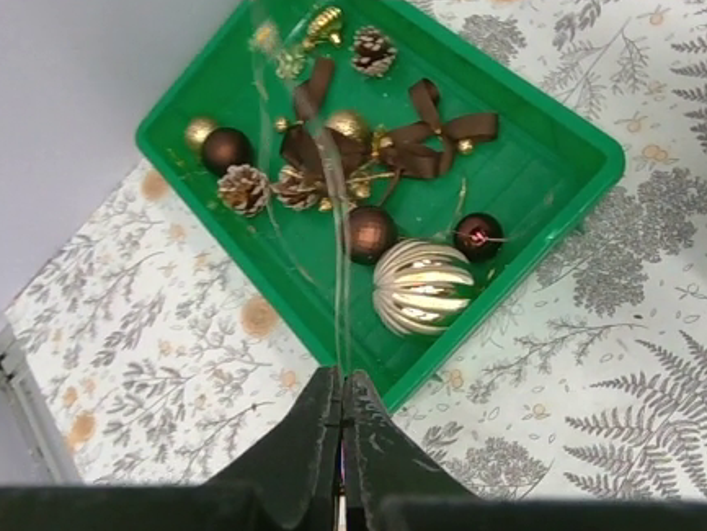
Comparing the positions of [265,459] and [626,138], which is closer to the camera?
[265,459]

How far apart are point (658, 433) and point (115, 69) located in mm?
541

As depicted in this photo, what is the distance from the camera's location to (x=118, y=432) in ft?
1.962

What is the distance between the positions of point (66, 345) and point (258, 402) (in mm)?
248

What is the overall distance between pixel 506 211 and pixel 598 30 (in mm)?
161

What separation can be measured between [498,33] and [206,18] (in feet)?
0.896

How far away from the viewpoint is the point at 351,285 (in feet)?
1.752

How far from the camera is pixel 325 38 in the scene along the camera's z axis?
60.3 cm

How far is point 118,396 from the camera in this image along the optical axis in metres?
0.609

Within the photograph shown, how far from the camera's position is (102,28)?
557 mm

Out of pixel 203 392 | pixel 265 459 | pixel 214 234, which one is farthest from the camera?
pixel 203 392

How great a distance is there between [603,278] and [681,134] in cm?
11.8

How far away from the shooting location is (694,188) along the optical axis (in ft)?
1.458

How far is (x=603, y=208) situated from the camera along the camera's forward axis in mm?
467

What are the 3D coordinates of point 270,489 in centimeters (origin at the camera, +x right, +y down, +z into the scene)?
(-1.0, 2.7, 7.5)

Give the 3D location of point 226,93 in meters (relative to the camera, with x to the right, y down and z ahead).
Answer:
(-0.125, -0.167, 0.630)

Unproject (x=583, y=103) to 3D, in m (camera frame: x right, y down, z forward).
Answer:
(0.177, -0.124, 0.496)

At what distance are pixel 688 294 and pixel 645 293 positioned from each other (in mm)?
26

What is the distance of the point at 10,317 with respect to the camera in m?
0.705

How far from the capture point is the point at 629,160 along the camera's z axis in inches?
18.45

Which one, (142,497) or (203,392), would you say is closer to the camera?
(142,497)

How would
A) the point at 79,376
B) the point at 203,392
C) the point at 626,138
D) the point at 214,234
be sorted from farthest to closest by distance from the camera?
the point at 79,376 > the point at 203,392 > the point at 214,234 > the point at 626,138

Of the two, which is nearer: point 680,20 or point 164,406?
point 680,20
